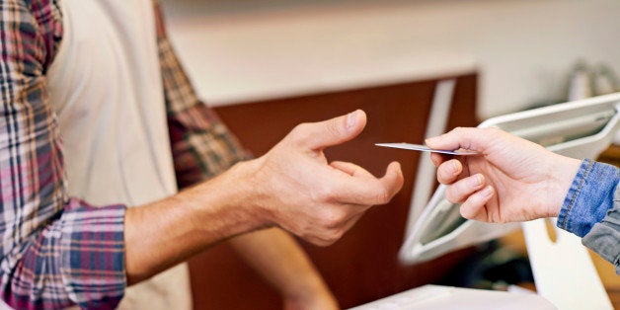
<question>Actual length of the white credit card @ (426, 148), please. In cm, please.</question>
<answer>8.3 cm.</answer>
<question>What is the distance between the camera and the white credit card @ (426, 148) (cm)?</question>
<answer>87.0 cm.</answer>
